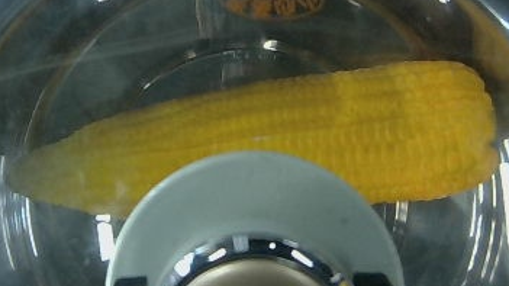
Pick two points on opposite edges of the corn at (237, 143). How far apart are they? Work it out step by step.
True size ~ 16.9 cm
Endpoints: (23, 159), (493, 125)
Size in pixels = sqrt((493 - 23)**2 + (159 - 125)**2) = 471 px
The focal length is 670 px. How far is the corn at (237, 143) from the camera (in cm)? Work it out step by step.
Depth = focal length * true size / size in pixels = 670 * 16.9 / 471 = 24.0 cm
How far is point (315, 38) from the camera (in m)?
0.271
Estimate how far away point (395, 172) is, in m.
0.229
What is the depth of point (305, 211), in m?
0.158
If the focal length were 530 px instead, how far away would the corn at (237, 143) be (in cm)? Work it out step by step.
Depth = focal length * true size / size in pixels = 530 * 16.9 / 471 = 19.0 cm
